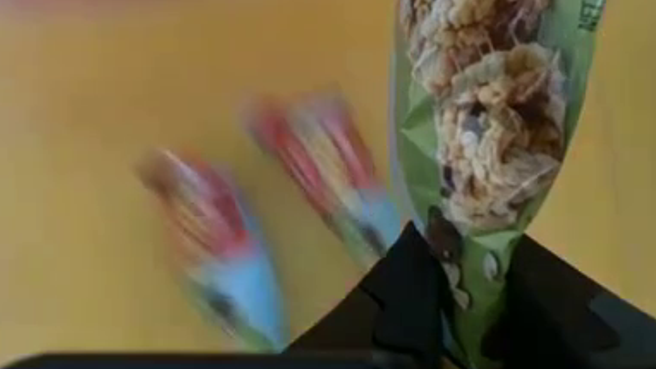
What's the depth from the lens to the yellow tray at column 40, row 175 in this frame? The yellow tray at column 40, row 175 sits about 9.1 inches away.
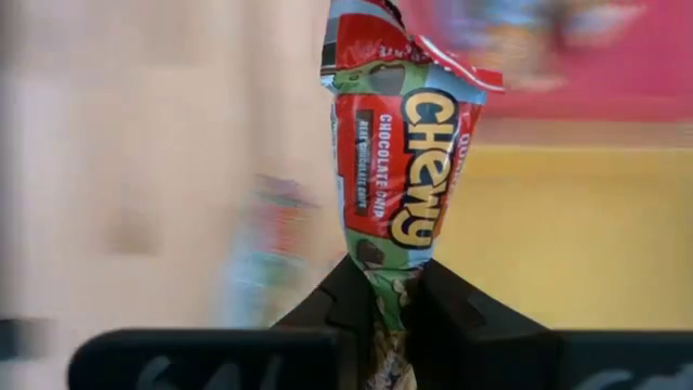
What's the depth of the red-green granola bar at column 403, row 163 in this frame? The red-green granola bar at column 403, row 163 sits about 2.6 inches away.
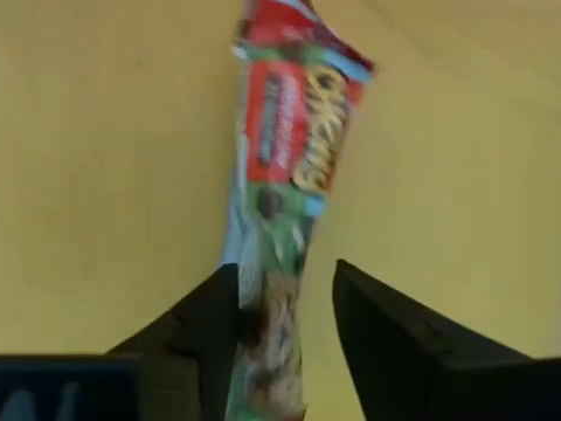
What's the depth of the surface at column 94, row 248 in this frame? The surface at column 94, row 248 sits about 4.6 inches away.
